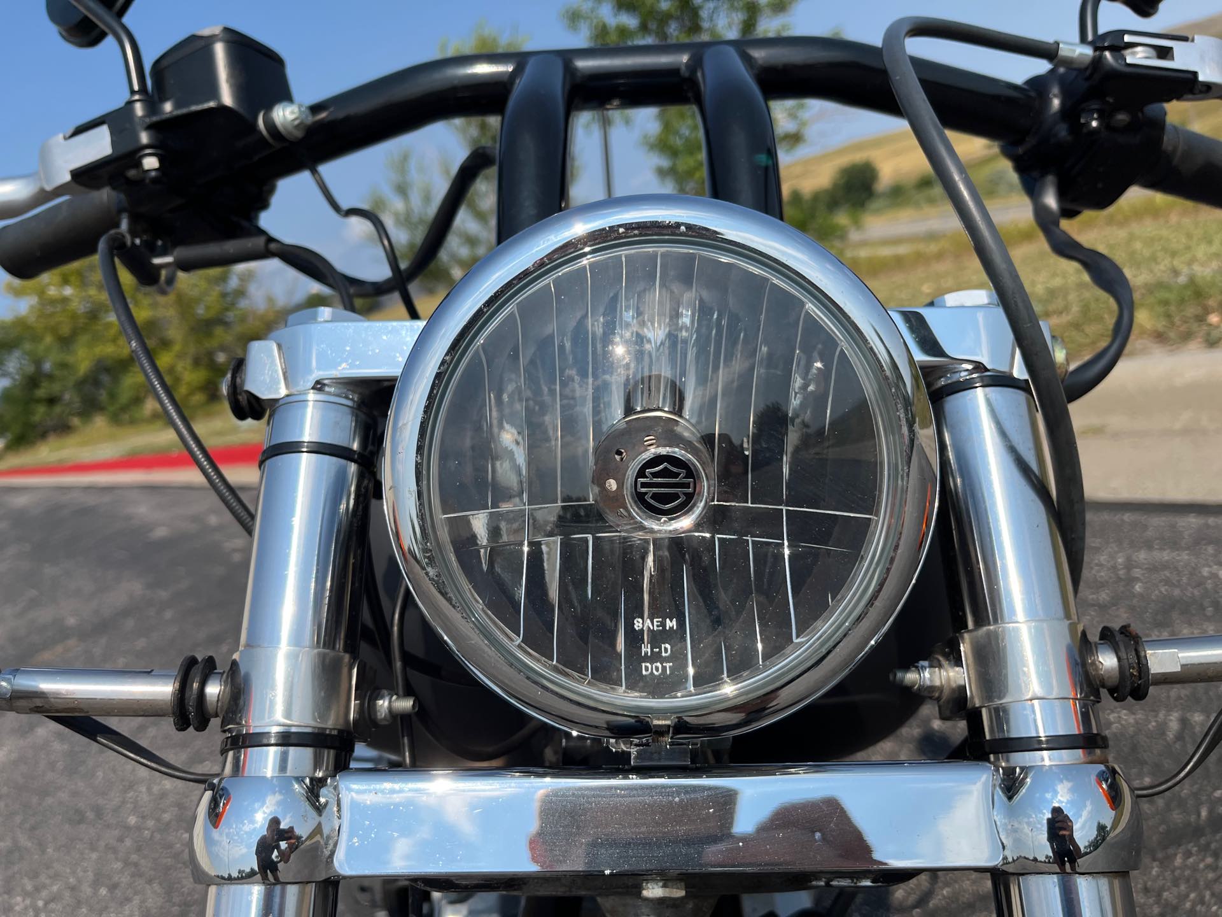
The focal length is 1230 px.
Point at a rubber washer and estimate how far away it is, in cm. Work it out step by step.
Pixel: (181, 693)
Opposite edges: (177, 729), (186, 656)
Apparent span = √((186 - 177)² + (729 - 656)²) = 74 px
Physical span ≈ 2.6 cm
Distance from the camera = focal length × physical span / apparent span = 1230 × 2.6 / 74 = 43.2 cm
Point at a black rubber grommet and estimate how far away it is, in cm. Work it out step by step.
Pixel: (1037, 744)
Opposite edges: (968, 749), (1106, 740)
Apparent span = √((1106 - 968)² + (749 - 740)²) = 138 px
Physical span ≈ 4.6 cm
Distance from the camera = focal length × physical span / apparent span = 1230 × 4.6 / 138 = 41.0 cm
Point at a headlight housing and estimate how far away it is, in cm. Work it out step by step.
Pixel: (657, 470)
Opposite edges: (389, 484), (932, 450)
Apparent span = √((932 - 389)² + (484 - 450)²) = 544 px
Physical span ≈ 17.9 cm
Distance from the camera = focal length × physical span / apparent span = 1230 × 17.9 / 544 = 40.5 cm
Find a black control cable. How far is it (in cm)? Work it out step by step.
Pixel: (995, 252)
Opposite edges: (921, 17), (1078, 580)
Apparent span = √((1078 - 921)² + (580 - 17)²) = 584 px
Physical span ≈ 21.3 cm
Distance from the camera = focal length × physical span / apparent span = 1230 × 21.3 / 584 = 44.9 cm
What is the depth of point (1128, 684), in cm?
42.8
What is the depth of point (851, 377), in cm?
40.6
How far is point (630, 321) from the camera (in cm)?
40.8
